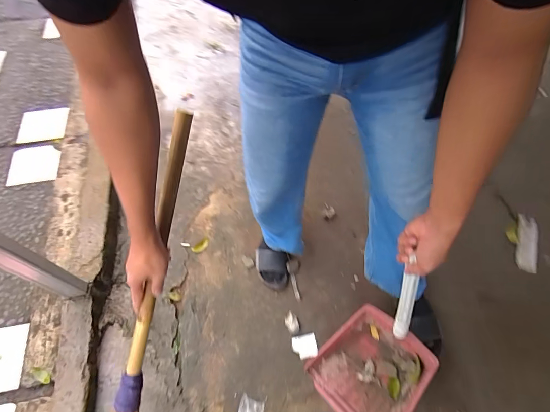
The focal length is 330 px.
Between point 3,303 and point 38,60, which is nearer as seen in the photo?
point 3,303

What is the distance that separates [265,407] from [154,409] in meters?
0.332

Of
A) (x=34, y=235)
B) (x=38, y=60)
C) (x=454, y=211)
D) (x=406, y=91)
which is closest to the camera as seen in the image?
(x=454, y=211)

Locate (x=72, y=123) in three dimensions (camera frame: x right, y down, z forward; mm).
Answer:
(-948, -386, 1540)

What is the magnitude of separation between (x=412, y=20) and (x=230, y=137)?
3.684ft

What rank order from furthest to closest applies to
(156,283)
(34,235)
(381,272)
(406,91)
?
(34,235)
(381,272)
(156,283)
(406,91)

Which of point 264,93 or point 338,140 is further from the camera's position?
point 338,140

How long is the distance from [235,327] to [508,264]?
1.021 meters

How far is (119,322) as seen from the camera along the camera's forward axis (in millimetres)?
1100

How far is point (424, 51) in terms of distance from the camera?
492 mm

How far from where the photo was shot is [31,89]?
170.4cm

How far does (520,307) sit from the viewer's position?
112.3 centimetres

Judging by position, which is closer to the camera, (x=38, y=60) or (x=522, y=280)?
(x=522, y=280)

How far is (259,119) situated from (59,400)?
982 millimetres

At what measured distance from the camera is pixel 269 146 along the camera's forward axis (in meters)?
0.666

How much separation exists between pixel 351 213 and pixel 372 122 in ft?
2.425

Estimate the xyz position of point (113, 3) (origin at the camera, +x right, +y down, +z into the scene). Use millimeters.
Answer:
(-165, -207, 335)

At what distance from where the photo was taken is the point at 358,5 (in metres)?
0.542

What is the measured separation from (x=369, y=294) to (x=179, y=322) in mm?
652

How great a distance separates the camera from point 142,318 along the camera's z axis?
0.620 metres

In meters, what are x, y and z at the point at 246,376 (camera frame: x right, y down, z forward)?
(-0.088, 0.532, 1.020)

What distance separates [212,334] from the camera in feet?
3.573

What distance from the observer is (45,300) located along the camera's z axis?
115.2 centimetres
